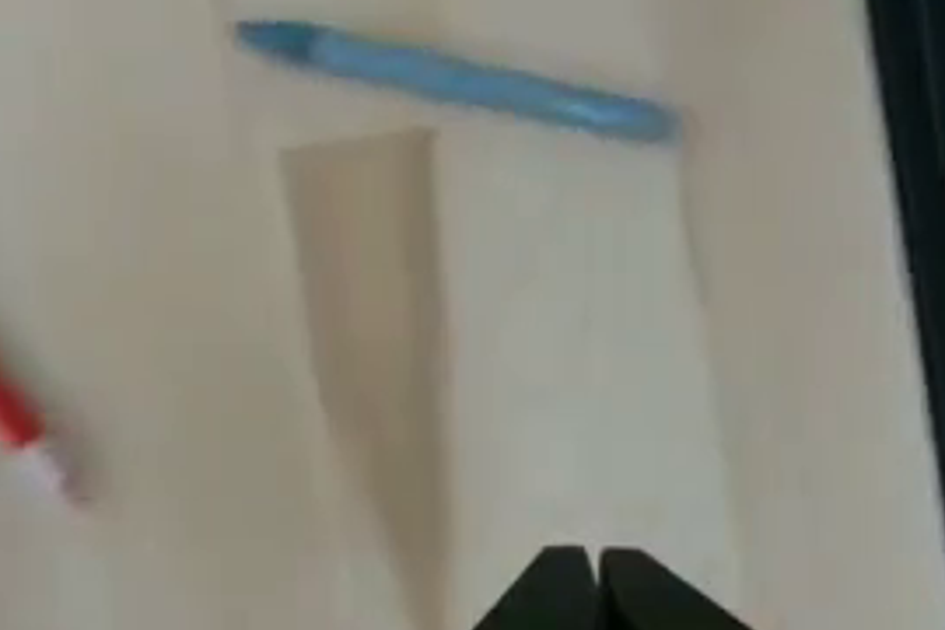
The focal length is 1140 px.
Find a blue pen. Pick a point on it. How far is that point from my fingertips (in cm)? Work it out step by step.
Where the fingertips would meet: at (613, 607), depth ≈ 11.0 cm
Blue pen: at (425, 71), depth ≈ 22.8 cm
Forward = object depth - fingertip depth = 22.8 - 11.0 = 11.8 cm
Right of the fingertips ≈ -2.7 cm
Down from the fingertips ≈ -8.7 cm
Straight-line distance = √(forward² + right² + down²) = √(11.8² + (-2.7)² + (-8.7)²) = 14.9 cm
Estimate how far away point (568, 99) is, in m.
0.234
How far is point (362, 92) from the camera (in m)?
0.226
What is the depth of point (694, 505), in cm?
24.5
